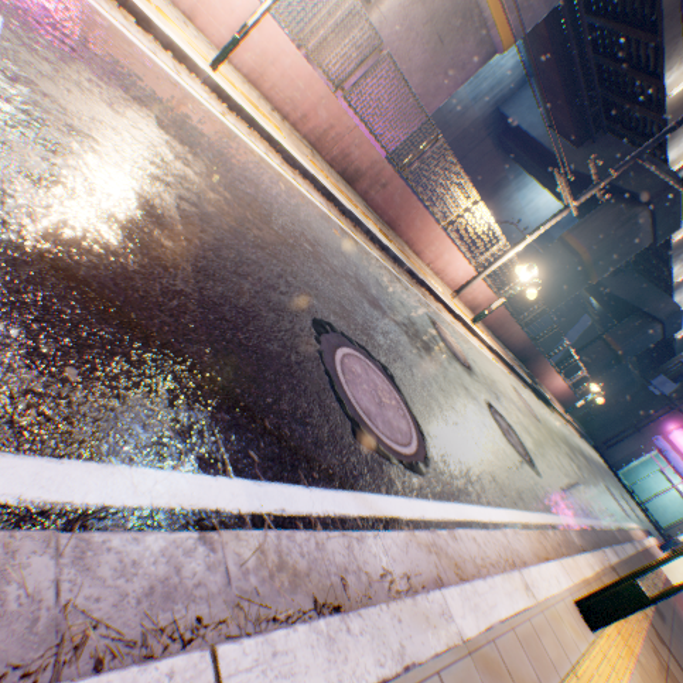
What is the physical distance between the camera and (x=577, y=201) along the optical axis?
12357mm

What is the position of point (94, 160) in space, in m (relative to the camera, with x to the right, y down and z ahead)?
(-1.41, -1.04, 2.60)

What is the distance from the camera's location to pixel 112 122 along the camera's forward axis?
3108 millimetres

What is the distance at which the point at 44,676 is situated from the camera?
103 centimetres

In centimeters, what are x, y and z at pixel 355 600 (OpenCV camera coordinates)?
(6, 111, 198)

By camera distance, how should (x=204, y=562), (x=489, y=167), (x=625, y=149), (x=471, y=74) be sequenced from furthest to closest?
(x=489, y=167)
(x=625, y=149)
(x=471, y=74)
(x=204, y=562)

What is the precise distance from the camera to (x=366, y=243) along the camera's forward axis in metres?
8.53

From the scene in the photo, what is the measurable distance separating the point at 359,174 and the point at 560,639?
9.11m

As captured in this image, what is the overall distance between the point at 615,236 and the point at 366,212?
46.5ft

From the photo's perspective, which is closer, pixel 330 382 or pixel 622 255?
pixel 330 382

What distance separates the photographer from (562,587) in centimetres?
378

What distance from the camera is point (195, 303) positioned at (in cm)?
250

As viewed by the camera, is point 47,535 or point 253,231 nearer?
point 47,535

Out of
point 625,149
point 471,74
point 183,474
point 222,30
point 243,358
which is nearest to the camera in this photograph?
point 183,474

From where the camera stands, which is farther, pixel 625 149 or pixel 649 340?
pixel 649 340

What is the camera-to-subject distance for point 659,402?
101 ft

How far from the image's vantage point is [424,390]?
5.15 metres

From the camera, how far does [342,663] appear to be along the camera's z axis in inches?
56.6

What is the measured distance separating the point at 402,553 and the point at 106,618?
5.55 feet

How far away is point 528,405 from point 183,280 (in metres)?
13.2

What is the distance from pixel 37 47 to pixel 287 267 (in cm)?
224

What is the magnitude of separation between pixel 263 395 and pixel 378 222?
28.8ft

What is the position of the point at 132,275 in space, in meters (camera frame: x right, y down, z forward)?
(-1.01, -0.32, 2.21)
